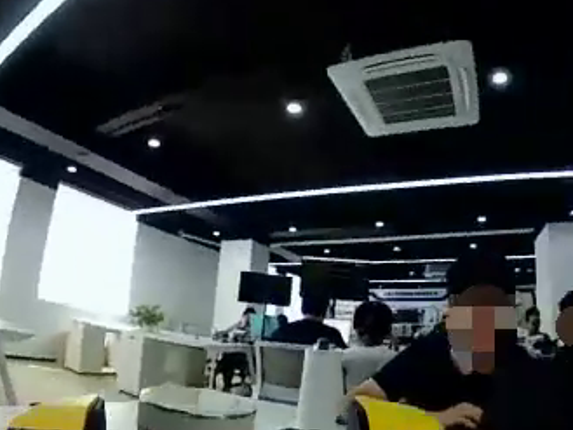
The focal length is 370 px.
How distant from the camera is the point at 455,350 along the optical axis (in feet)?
2.94

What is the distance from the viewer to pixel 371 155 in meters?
3.98

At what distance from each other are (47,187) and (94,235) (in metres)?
1.09

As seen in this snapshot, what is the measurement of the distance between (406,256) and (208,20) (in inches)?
199.12

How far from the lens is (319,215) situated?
5.90 m

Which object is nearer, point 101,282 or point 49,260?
point 49,260

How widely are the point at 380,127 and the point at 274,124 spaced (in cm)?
114.5

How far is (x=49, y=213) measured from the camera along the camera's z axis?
4373mm

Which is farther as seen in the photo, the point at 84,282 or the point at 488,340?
the point at 84,282

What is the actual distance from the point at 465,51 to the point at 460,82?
0.31m

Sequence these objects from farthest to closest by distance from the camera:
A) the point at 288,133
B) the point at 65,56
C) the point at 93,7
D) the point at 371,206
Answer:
1. the point at 371,206
2. the point at 288,133
3. the point at 65,56
4. the point at 93,7

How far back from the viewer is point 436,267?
5.89 metres

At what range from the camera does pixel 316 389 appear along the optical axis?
0.77m

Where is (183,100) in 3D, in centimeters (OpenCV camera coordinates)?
(-94.2, -110.6, 327.6)

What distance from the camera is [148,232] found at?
595.7 cm

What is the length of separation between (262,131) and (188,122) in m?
0.77

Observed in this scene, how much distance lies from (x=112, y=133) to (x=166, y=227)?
270.2cm

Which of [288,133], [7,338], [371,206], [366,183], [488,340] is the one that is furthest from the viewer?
[371,206]

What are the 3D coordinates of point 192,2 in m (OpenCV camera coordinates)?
(-0.580, -1.471, 2.159)

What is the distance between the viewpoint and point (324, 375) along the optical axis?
778 millimetres

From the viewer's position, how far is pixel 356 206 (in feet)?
17.97

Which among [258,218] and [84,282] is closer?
[84,282]

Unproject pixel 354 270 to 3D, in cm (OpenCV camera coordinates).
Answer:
(59.4, 47.0, 311.7)
